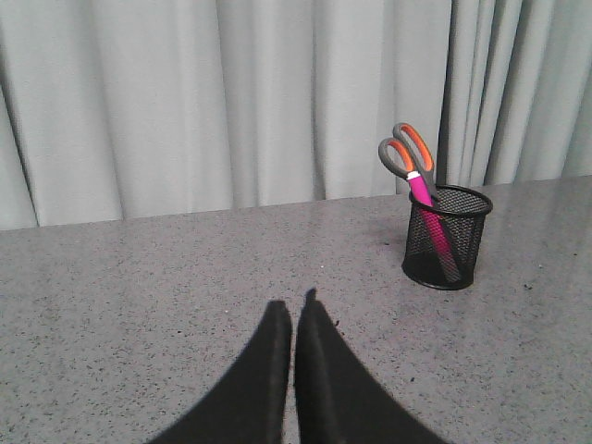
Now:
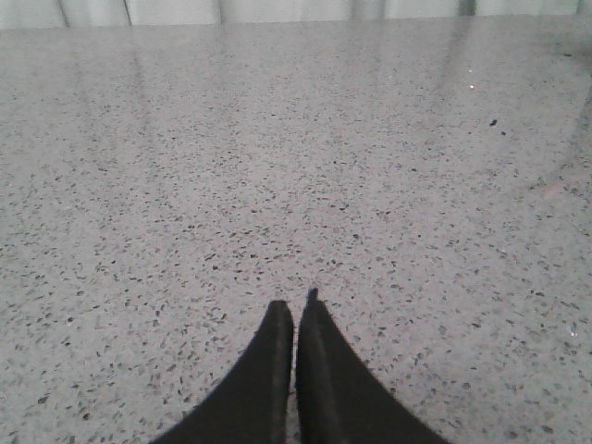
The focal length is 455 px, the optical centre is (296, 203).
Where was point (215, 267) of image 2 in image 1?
out of view
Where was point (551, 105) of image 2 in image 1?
[374, 300]
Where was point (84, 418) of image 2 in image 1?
out of view
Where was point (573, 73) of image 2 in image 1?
[390, 264]
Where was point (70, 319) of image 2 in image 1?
out of view
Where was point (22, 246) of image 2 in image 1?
out of view
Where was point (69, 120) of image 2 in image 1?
[3, 357]
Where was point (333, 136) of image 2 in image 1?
[226, 349]
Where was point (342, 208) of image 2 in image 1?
hidden
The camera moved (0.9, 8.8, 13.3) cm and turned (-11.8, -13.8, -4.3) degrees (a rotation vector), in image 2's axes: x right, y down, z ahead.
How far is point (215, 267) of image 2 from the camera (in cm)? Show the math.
In image 1: out of view, so can't triangulate
Depth ≈ 20.1 cm
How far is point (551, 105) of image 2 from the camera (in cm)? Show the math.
In image 1: (374, 300)
Lens distortion: small
Corrected for the turn = (374, 300) rotated by (11.8, 13.8, 4.3) degrees = (486, 218)
Parallax in y = 218 - 105 = 113 px
Pixels from centre = 218 - 203 = 15 px
Depth = (focal length * move down - pixels from centre * move ahead) / parallax = (455 * 8.8 - 15 * 13.3) / 113 = (4004 - 199.5) / 113 = 3804.5 / 113 = 33.7 cm
